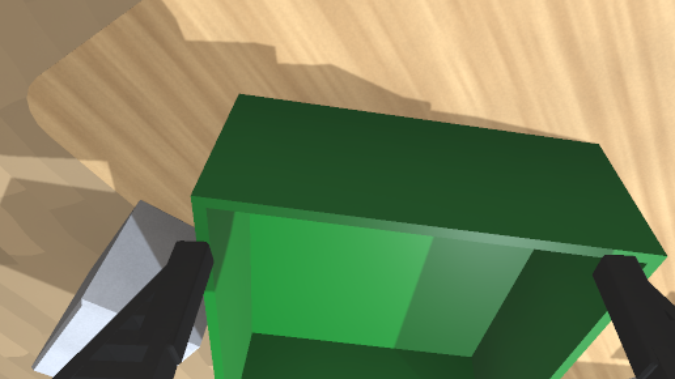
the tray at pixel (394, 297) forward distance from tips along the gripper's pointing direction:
0.043 m
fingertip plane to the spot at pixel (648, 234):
0.010 m
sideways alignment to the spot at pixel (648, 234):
Right 0.060 m
